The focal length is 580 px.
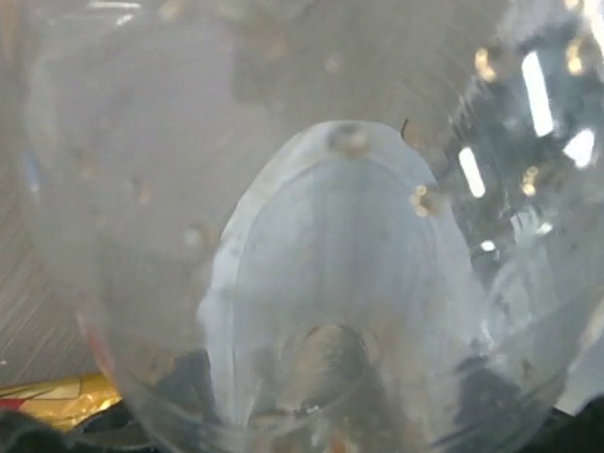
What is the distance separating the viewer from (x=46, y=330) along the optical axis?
1.177 feet

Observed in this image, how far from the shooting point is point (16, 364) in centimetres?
34.9

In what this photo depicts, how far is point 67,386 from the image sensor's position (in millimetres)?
310

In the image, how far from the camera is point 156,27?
0.787 feet

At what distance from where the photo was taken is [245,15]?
0.746 ft

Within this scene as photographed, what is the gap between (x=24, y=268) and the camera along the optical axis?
0.364 meters

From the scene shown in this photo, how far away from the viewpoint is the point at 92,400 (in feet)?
1.000

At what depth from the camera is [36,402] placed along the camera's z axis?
0.981ft
